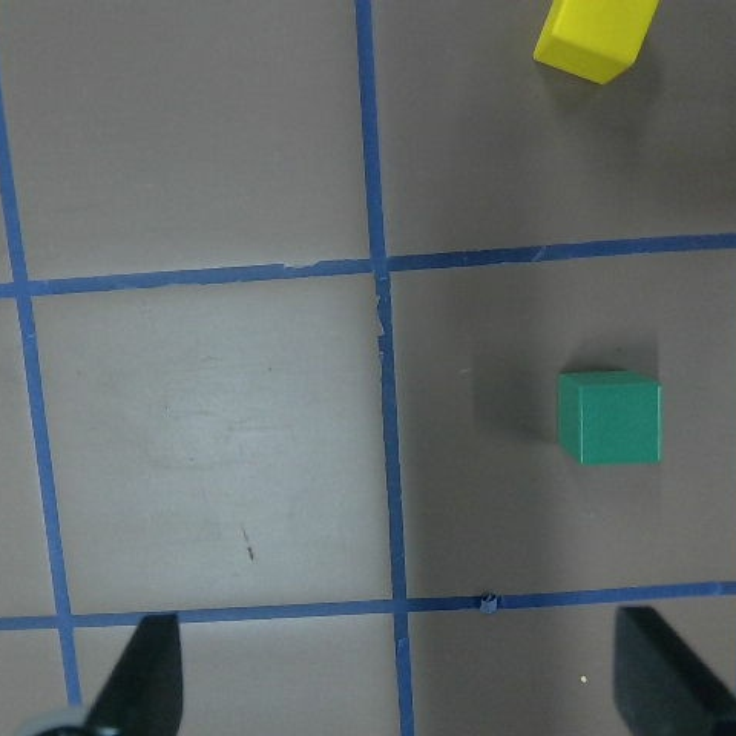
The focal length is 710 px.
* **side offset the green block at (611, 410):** Right: 15.3 centimeters.
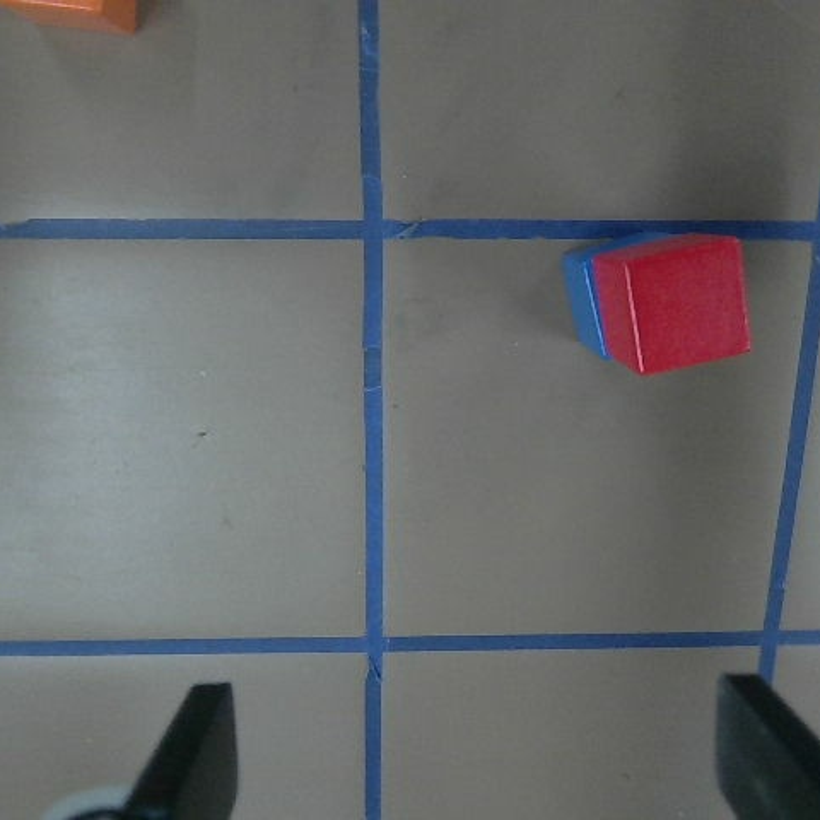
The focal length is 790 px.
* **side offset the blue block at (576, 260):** Right: 6.7 centimeters.
